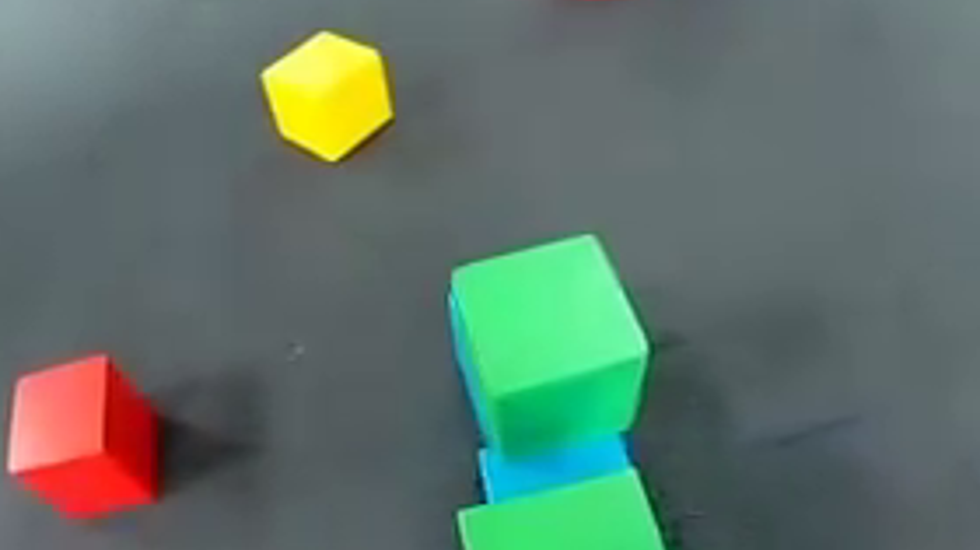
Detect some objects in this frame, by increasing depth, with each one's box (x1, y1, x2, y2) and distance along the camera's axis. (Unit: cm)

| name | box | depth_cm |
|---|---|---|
| green cube | [448, 235, 648, 459] | 13.2 |
| blue cube | [480, 434, 630, 501] | 14.8 |
| red cube | [7, 357, 158, 518] | 16.4 |
| yellow cube | [262, 32, 392, 161] | 23.9 |

